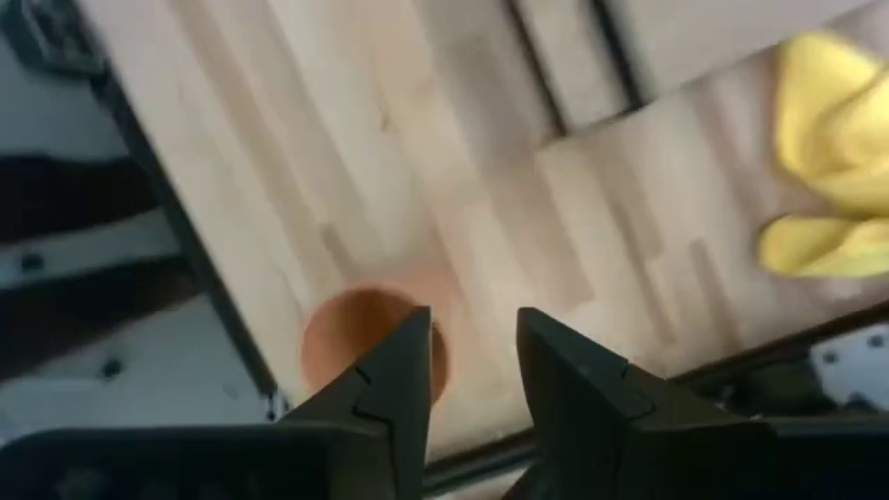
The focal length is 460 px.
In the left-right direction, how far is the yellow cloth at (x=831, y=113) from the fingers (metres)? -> Close to 0.241 metres right.
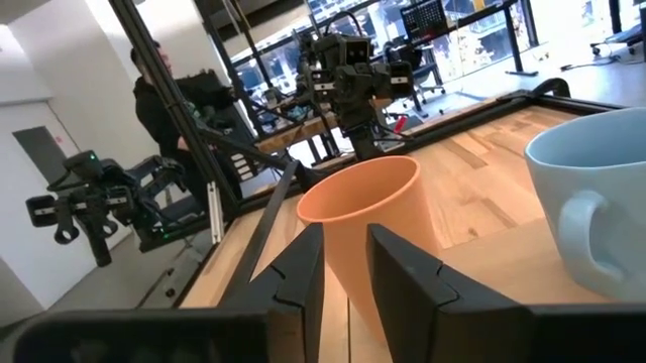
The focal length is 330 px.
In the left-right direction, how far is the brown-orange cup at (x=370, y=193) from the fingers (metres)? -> Close to 0.027 metres right.
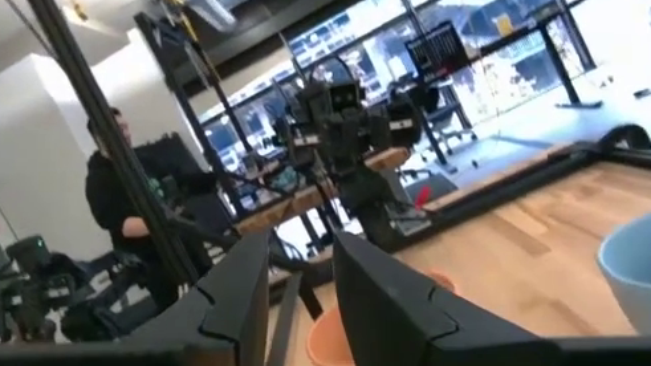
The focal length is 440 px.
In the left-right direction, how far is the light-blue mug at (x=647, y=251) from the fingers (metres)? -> Close to 0.197 metres right.
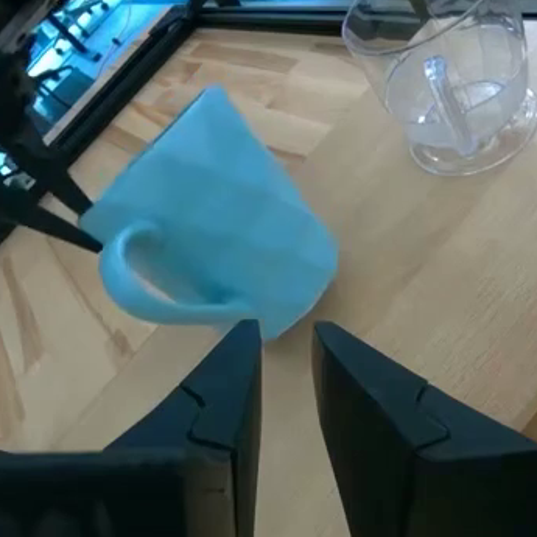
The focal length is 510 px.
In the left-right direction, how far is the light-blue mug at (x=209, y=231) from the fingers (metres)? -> Close to 0.028 metres left.
